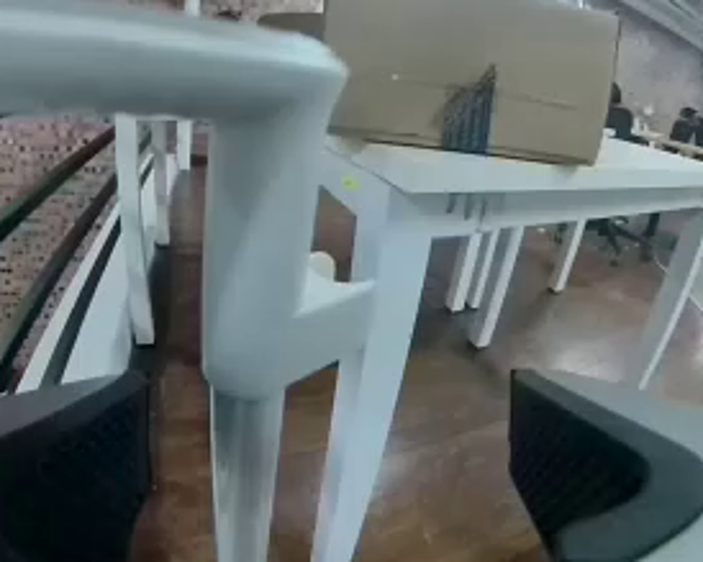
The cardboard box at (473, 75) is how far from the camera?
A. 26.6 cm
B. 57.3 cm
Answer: A
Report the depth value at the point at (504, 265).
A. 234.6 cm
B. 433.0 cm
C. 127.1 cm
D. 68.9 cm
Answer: C
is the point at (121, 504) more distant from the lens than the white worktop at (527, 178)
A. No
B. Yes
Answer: A
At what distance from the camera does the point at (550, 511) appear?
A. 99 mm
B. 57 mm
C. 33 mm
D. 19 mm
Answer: A
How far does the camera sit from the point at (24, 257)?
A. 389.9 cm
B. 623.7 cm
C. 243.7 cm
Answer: C
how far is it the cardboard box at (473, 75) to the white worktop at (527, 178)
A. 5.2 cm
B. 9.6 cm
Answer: B
